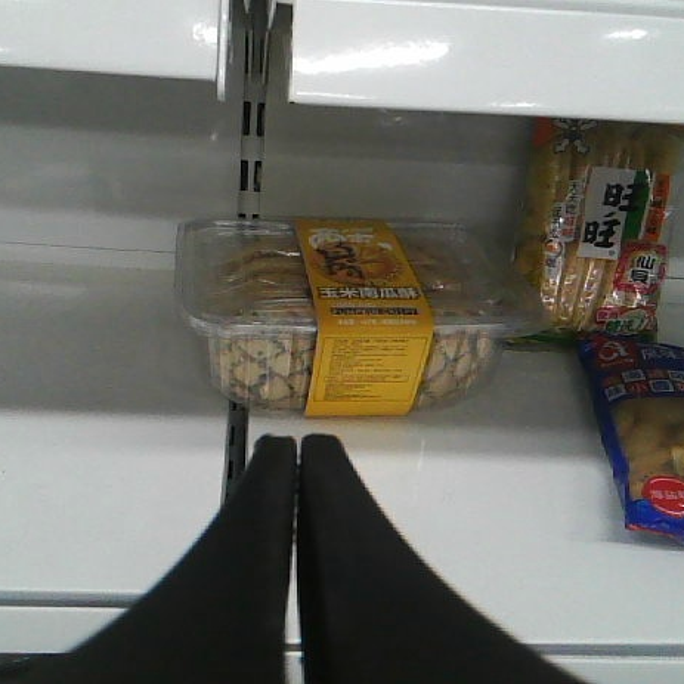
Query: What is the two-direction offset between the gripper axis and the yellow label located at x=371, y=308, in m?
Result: Right by 0.046 m; down by 0.092 m
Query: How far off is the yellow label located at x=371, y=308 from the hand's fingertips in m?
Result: About 0.336 m
